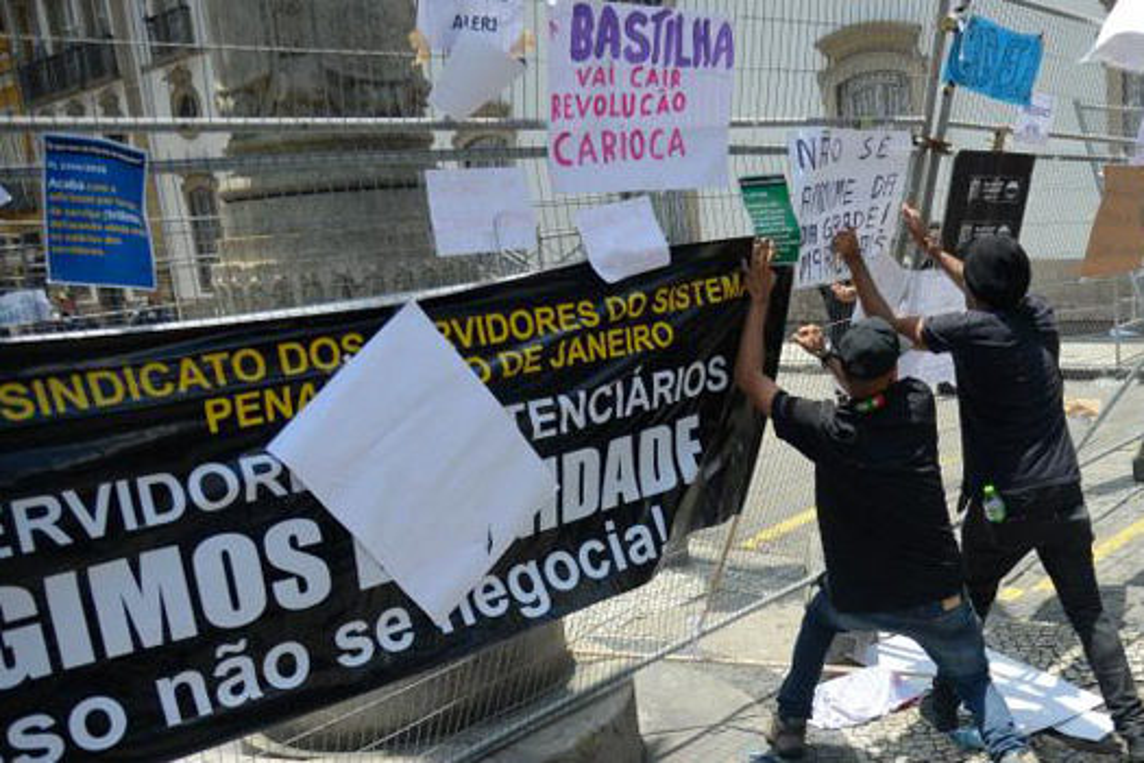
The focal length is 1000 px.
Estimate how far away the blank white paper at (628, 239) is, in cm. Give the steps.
Edge pixels: (584, 250), (660, 224)
Real span ≈ 26.0 cm
Apparent span = √((660 − 584)² + (250 − 224)²) = 80 px
Depth = focal length × real span ÷ apparent span = 1000 × 26.0 ÷ 80 = 325.0 cm
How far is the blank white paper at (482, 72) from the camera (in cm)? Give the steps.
Edge pixels: (497, 45), (450, 119)
Real span ≈ 24.6 cm
Apparent span = √((497 − 450)² + (119 − 45)²) = 88 px
Depth = focal length × real span ÷ apparent span = 1000 × 24.6 ÷ 88 = 279.5 cm
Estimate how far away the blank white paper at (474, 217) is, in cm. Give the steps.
Edge pixels: (428, 210), (535, 210)
Real span ≈ 31.1 cm
Apparent span = 535 − 428 = 107 px
Depth = focal length × real span ÷ apparent span = 1000 × 31.1 ÷ 107 = 290.7 cm
